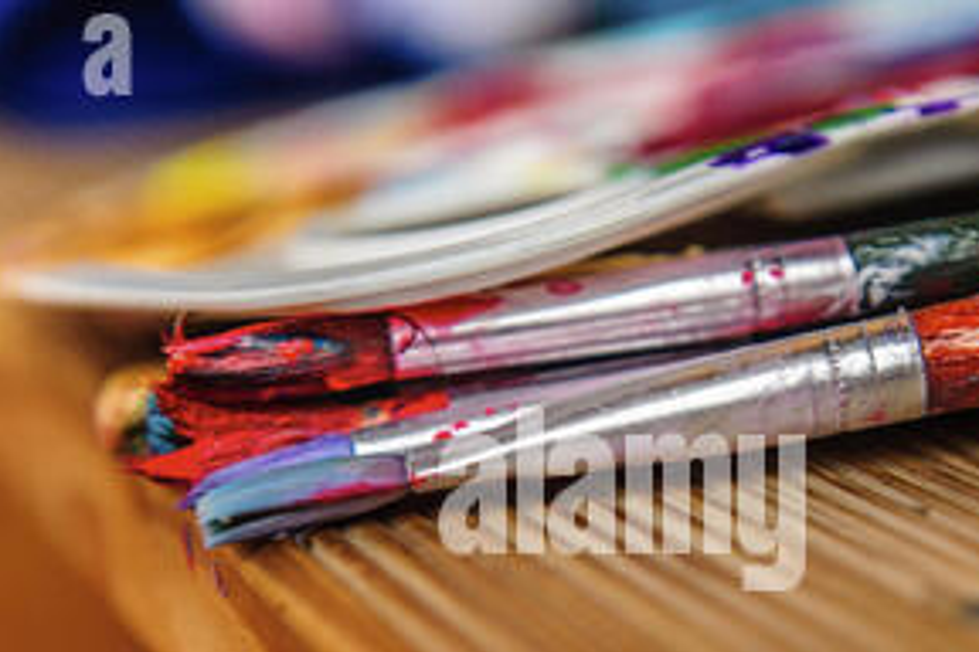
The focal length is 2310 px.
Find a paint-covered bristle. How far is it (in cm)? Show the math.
Location: (287, 358)
Endpoints: (171, 365), (389, 351)
Size in the image = √((389 - 171)² + (365 - 351)²) = 218 px
Real size ≈ 1.6 cm
Depth = focal length × real size / size in the image = 2310 × 1.6 / 218 = 17.0 cm
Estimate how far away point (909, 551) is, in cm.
15.1
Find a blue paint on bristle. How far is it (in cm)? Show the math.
Location: (300, 487)
Endpoints: (195, 507), (406, 466)
Size in the image = √((406 - 195)² + (507 - 466)²) = 215 px
Real size ≈ 1.5 cm
Depth = focal length × real size / size in the image = 2310 × 1.5 / 215 = 16.1 cm
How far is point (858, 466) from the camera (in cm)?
16.6
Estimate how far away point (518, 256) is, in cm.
16.6
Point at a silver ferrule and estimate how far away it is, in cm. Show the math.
Location: (701, 409)
Endpoints: (409, 470), (919, 361)
Size in the image = √((919 - 409)² + (470 - 361)²) = 522 px
Real size ≈ 3.7 cm
Depth = focal length × real size / size in the image = 2310 × 3.7 / 522 = 16.4 cm
